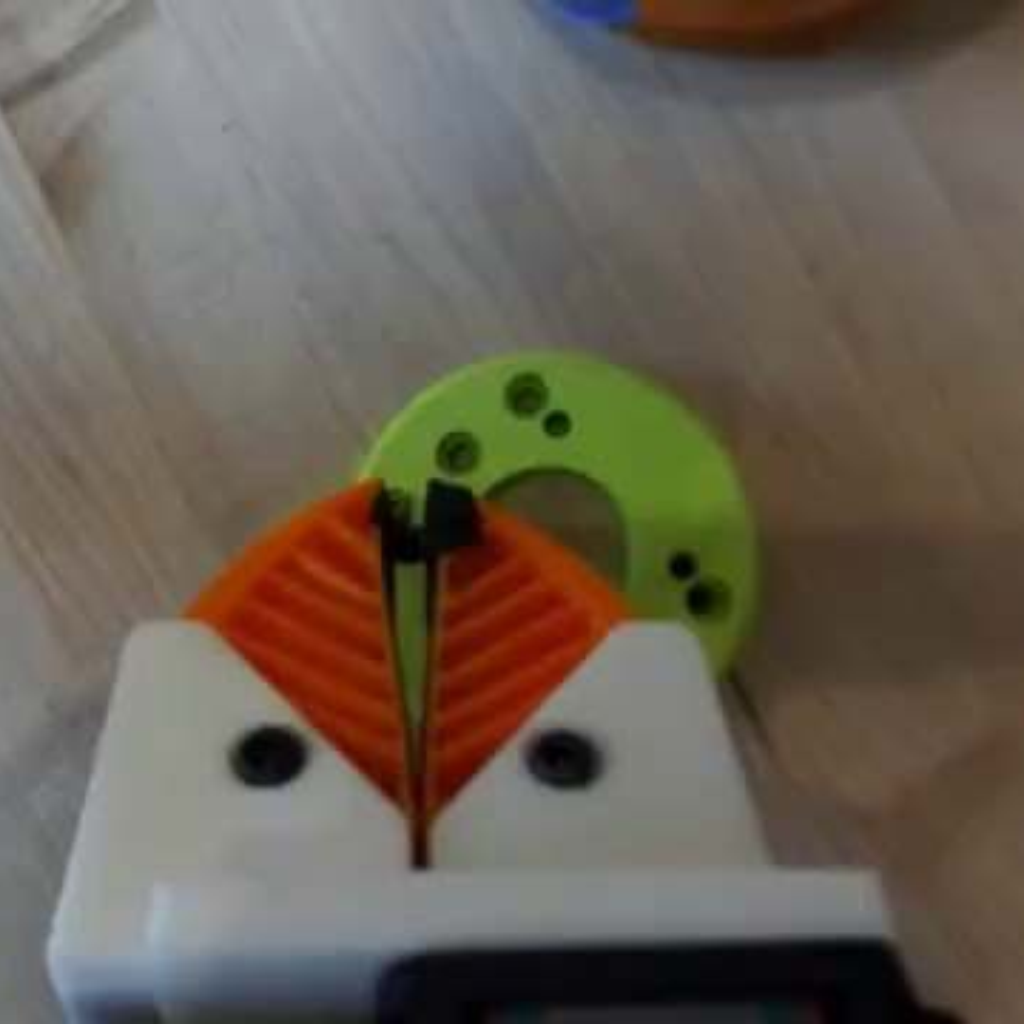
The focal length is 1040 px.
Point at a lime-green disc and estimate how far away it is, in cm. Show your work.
Location: (541, 411)
Endpoints: (430, 387), (759, 568)
Span in the image = sqrt((759 - 430)^2 + (568 - 387)^2) = 376 px
True span ≈ 8.2 cm
Distance from the camera = focal length * true span / span in the image = 1040 * 8.2 / 376 = 22.7 cm
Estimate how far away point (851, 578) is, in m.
0.243
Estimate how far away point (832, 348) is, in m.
0.249
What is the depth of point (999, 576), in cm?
24.1
